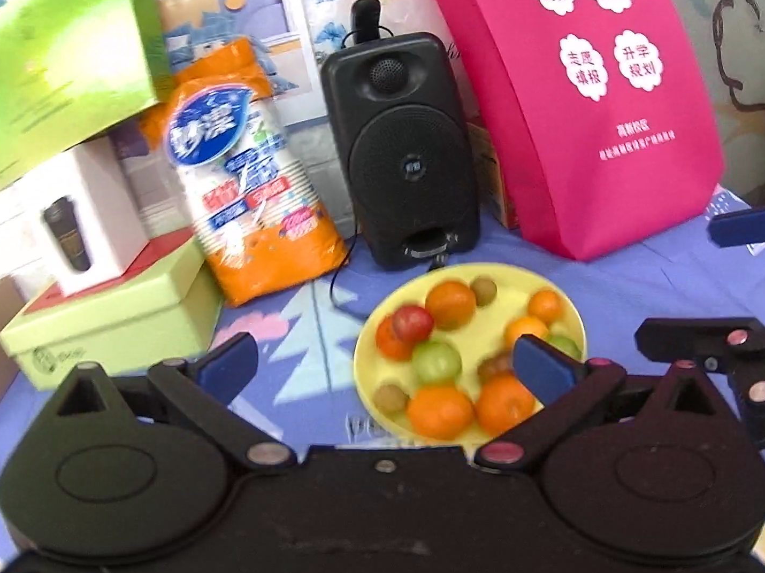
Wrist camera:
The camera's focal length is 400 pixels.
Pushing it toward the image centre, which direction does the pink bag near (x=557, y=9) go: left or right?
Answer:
left
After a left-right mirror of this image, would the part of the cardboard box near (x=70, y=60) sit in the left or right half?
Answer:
right
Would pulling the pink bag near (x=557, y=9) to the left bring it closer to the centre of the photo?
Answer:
yes
